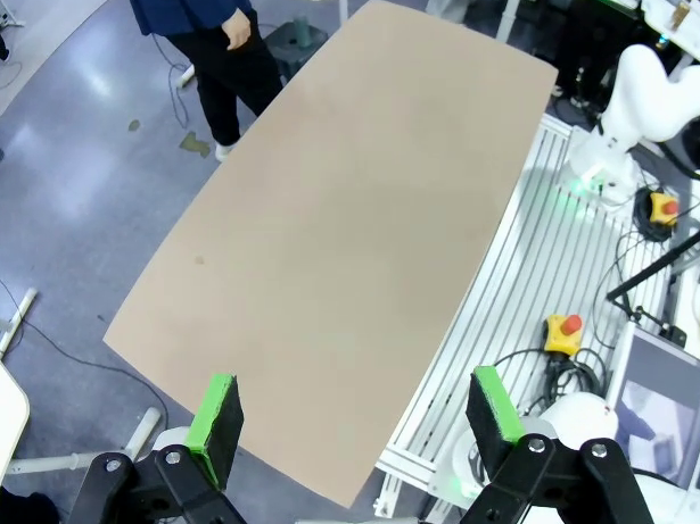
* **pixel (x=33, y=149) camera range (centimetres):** 210.9
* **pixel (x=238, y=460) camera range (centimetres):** 146.0
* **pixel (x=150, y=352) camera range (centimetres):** 74.6
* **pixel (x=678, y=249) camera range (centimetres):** 57.7
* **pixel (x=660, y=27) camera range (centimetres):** 126.5
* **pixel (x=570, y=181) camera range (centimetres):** 99.5
